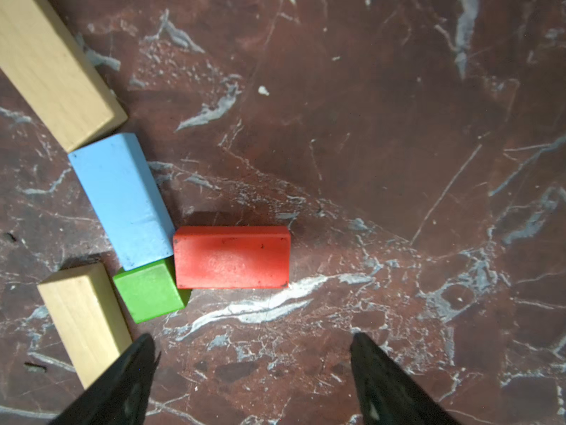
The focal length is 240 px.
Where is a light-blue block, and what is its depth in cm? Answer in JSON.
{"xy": [110, 164], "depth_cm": 11.2}
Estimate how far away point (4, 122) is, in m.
0.121
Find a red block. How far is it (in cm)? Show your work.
Position in the image: (225, 257)
Edges: (174, 257), (289, 257)
Apparent size = 289 - 174 = 115 px
True size ≈ 6.0 cm
Depth = focal length · true size / apparent size = 240 · 6.0 / 115 = 12.5 cm
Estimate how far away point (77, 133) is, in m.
0.109
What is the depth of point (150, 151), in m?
0.126
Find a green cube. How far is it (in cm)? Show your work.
Position in the image: (152, 297)
Edges: (145, 265), (161, 314)
Apparent size = √((161 - 145)² + (314 - 265)²) = 52 px
True size ≈ 2.8 cm
Depth = focal length · true size / apparent size = 240 · 2.8 / 52 = 12.9 cm
